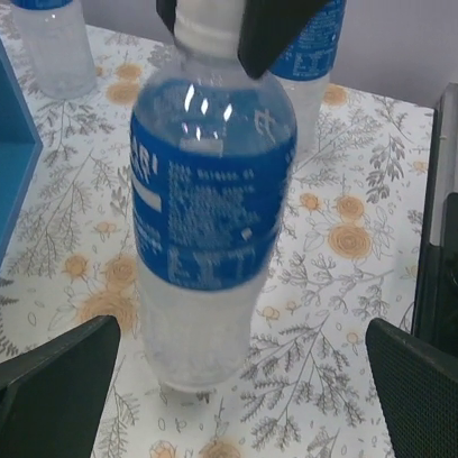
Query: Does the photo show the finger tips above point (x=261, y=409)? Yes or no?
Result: Yes.
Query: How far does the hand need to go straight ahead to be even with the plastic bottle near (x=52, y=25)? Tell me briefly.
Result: Still 36.7cm.
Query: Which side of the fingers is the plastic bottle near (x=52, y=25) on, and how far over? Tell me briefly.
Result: Approximately 18.5cm left.
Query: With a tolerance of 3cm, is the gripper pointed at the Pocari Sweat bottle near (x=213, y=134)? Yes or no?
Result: No
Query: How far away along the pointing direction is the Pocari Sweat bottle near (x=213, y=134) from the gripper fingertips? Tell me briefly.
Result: 4.5cm.
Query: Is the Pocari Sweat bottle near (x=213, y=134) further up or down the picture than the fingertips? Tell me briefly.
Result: The Pocari Sweat bottle near (x=213, y=134) is further up in the picture.
